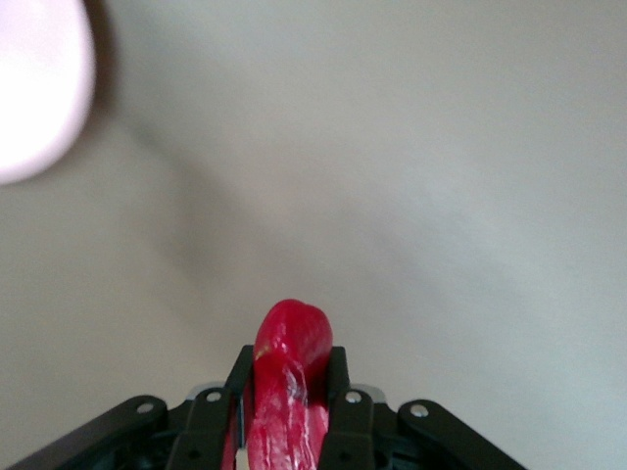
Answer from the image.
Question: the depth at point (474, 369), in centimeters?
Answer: Measured from the camera, point (474, 369) is 39.1 centimeters away.

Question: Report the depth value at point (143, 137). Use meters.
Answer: In camera coordinates, point (143, 137) has a depth of 0.282 meters.

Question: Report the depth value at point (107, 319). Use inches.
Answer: Seen from the camera, point (107, 319) lies at a depth of 13.5 inches.

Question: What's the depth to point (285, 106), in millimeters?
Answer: The estimated depth of point (285, 106) from the camera is 278 millimeters.

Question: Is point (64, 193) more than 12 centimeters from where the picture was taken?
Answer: yes

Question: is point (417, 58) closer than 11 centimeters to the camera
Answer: no

